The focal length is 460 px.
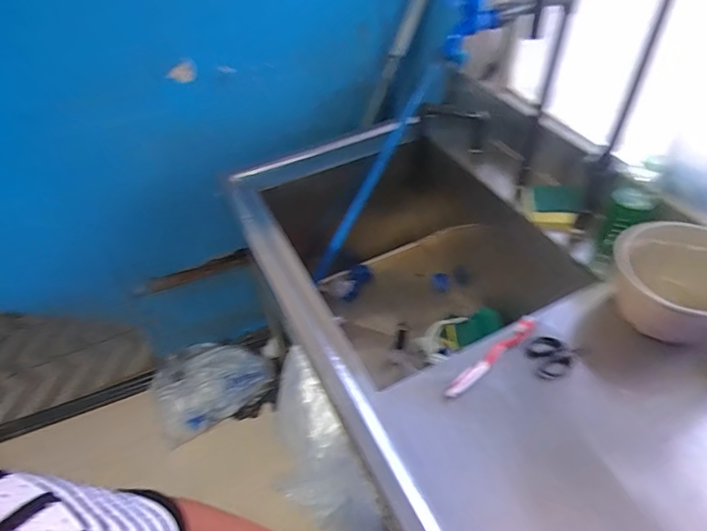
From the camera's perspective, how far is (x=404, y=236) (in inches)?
52.94

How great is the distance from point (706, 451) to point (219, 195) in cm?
132.7

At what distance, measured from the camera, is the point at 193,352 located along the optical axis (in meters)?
1.701

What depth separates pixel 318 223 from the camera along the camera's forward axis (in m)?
1.136

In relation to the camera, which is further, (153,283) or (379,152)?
(153,283)

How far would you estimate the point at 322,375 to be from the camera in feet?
2.170

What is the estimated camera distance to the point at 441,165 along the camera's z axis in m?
1.227

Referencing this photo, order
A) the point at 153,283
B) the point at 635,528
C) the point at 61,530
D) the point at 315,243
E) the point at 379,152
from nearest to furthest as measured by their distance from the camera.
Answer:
the point at 61,530, the point at 635,528, the point at 379,152, the point at 315,243, the point at 153,283

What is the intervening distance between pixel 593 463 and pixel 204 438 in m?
1.274

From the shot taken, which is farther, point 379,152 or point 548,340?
point 379,152

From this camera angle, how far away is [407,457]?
59.6 centimetres

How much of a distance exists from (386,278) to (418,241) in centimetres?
15.8

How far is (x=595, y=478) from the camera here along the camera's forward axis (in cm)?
54.7

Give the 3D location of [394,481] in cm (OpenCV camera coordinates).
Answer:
(5.0, 26.5, 55.8)

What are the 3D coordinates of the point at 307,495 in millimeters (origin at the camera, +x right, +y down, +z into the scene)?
(-90, 454, 898)

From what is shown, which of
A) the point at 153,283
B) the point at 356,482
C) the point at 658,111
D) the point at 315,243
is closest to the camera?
the point at 658,111

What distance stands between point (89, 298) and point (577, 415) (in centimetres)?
166.8

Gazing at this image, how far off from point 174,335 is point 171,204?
1.890 ft

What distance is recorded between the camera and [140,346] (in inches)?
75.46

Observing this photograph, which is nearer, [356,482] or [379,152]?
[356,482]

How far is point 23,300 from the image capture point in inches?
63.69

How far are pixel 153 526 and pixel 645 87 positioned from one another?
0.765 m

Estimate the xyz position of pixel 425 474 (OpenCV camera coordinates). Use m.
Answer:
(0.092, 0.267, 0.583)
